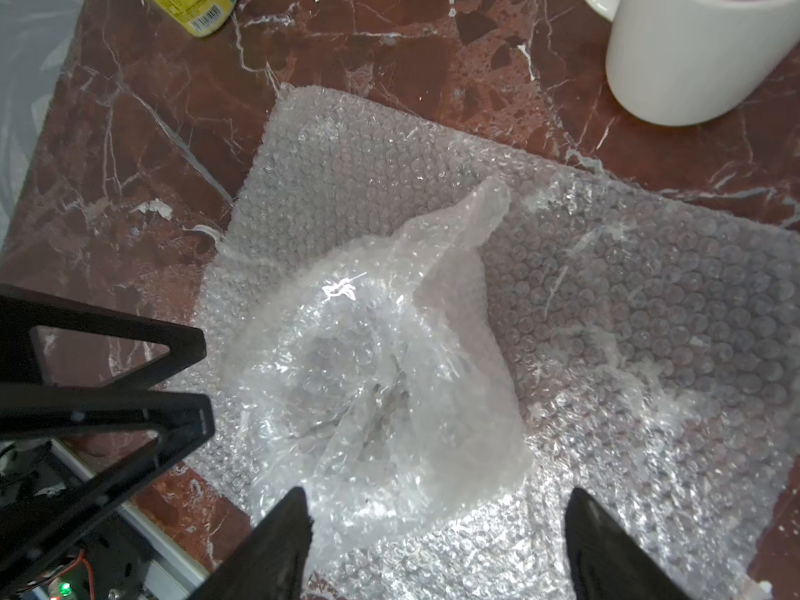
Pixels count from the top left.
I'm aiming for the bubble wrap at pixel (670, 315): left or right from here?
right
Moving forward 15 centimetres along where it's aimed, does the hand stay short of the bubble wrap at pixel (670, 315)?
no
